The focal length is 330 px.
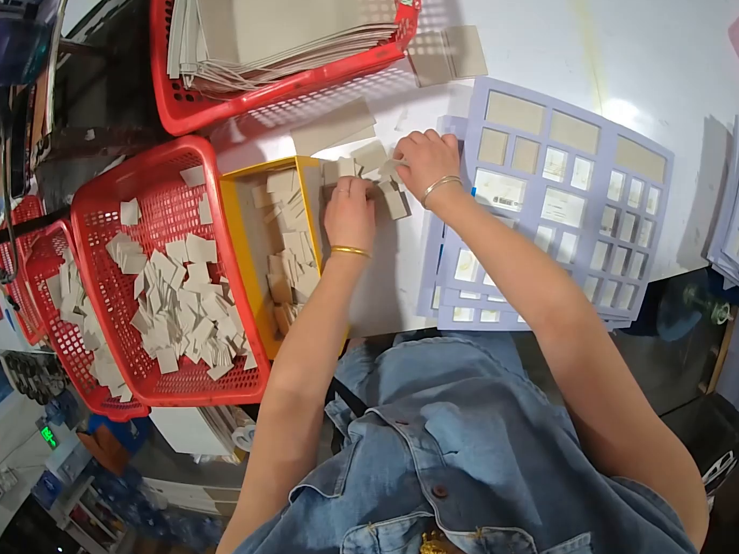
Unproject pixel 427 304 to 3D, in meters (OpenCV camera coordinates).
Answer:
(0.103, 0.048, 0.577)

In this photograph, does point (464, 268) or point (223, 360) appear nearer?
point (464, 268)

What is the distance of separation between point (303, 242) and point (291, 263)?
4.5 centimetres

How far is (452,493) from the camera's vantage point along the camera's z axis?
21.5 cm

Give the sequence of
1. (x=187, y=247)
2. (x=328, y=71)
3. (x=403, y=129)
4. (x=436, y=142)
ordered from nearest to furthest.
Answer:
(x=328, y=71) < (x=436, y=142) < (x=403, y=129) < (x=187, y=247)

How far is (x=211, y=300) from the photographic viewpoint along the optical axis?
59.0 cm

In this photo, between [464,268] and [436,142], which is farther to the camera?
[464,268]

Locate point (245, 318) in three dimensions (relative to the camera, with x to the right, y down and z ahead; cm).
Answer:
(-19.5, 6.5, 49.3)

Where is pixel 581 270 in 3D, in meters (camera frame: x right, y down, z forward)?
(0.369, -0.008, 0.492)

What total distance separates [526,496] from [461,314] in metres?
0.41

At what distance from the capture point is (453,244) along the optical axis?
1.710 feet

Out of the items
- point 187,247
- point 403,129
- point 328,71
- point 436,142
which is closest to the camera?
point 328,71

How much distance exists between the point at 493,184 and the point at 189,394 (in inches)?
26.35

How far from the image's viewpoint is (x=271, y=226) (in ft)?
1.87

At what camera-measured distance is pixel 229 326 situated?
1.988 feet

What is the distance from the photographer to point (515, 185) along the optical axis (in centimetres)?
47.2

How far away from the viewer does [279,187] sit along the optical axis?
1.763 ft

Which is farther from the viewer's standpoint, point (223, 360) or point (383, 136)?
point (223, 360)

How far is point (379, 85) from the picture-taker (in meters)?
0.48

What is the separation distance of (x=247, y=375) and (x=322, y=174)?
0.40 meters

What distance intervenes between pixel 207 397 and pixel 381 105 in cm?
60.4

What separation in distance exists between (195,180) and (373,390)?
50.1 cm

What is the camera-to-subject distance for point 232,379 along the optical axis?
1.907 ft
